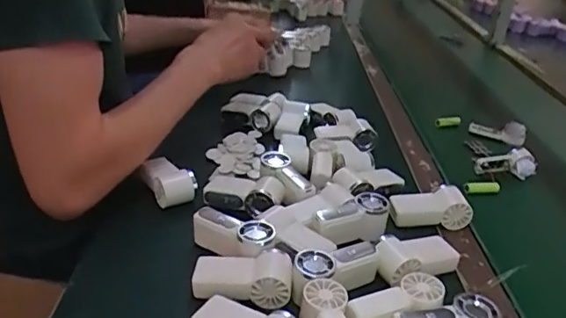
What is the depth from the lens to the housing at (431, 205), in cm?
66.7
